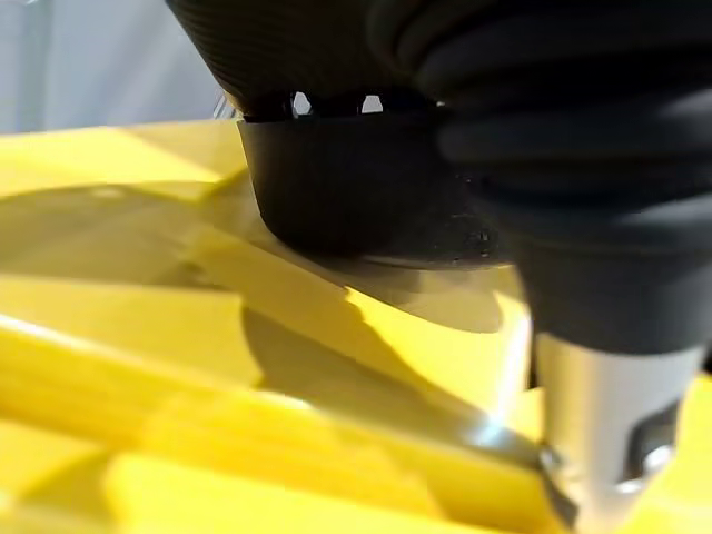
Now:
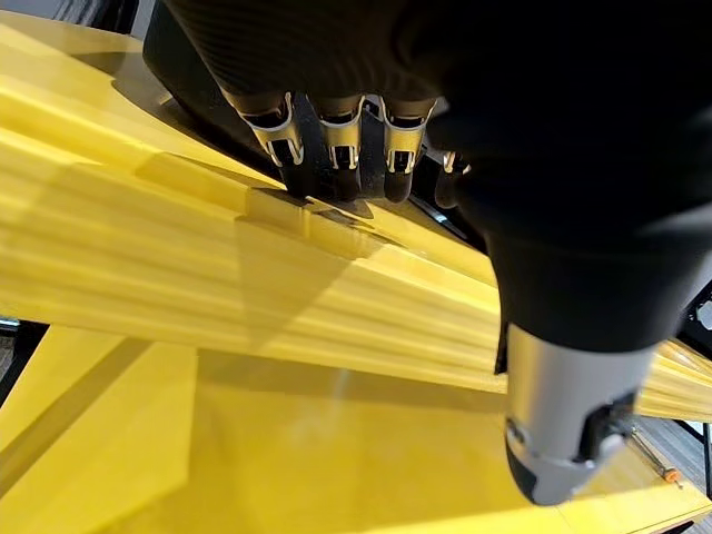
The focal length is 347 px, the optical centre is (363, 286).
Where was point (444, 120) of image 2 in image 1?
on the gripper
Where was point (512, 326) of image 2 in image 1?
on the gripper
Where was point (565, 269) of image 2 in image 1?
on the gripper
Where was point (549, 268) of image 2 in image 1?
on the gripper
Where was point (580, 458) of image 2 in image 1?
on the gripper
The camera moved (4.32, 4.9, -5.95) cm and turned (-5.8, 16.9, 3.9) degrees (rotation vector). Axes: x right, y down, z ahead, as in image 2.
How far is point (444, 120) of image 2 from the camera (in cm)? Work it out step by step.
In image 1: it moves with the camera, so can't triangulate
Depth ≈ 6.2 cm
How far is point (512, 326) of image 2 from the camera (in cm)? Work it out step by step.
In image 1: it moves with the camera, so can't triangulate
Depth ≈ 6.9 cm
